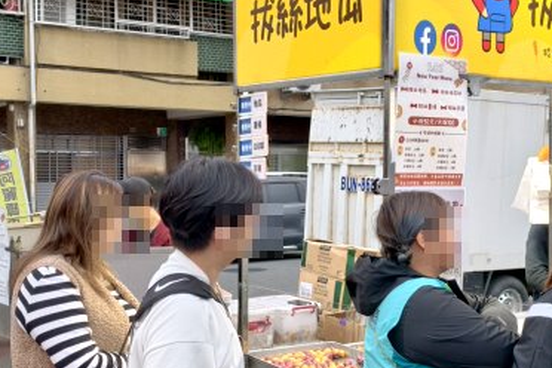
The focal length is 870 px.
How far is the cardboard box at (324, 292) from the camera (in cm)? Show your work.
Edges: (298, 284), (350, 299)
Actual size ≈ 30.8 cm
Apparent size = √((350 - 298)² + (299 - 284)²) = 54 px
Distance from the camera = focal length × actual size / apparent size = 870 × 30.8 / 54 = 496.2 cm
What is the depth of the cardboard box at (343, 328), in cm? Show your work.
Edges: (318, 326), (363, 326)
Actual size ≈ 25.1 cm
Apparent size = 363 - 318 = 45 px
Distance from the camera = focal length × actual size / apparent size = 870 × 25.1 / 45 = 485.3 cm
